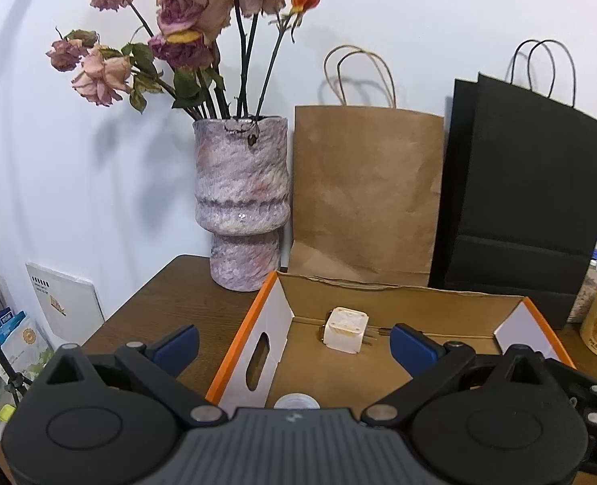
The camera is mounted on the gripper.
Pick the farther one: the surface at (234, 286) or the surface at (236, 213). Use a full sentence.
Of the pair the surface at (234, 286) and the surface at (236, 213), the one farther out is the surface at (234, 286).
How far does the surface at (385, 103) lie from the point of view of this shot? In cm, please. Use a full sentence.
From the lens, the surface at (385, 103) is about 38.9 centimeters away.
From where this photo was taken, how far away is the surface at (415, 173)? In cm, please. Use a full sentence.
The distance from the camera to the surface at (415, 173) comes out to 35.8 centimeters.
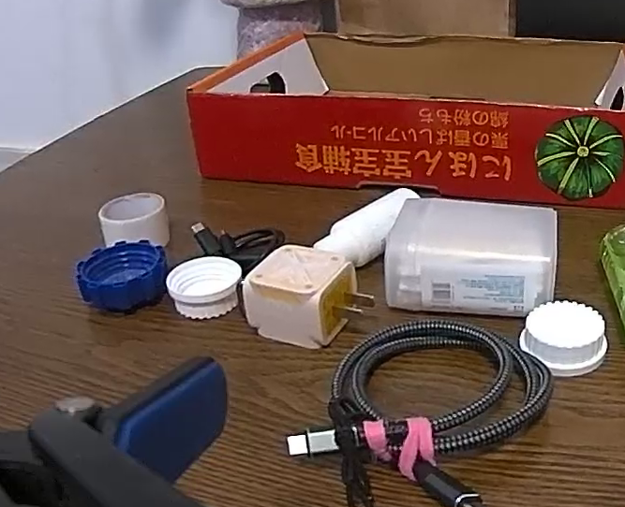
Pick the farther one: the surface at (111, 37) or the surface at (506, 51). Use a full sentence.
Of the pair the surface at (111, 37) and the surface at (506, 51), the one farther out is the surface at (111, 37).
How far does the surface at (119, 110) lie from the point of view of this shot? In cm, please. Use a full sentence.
From the lens, the surface at (119, 110) is about 74.5 centimeters away.
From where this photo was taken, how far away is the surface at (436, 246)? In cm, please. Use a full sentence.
The distance from the camera to the surface at (436, 246) comes out to 33.3 centimeters.
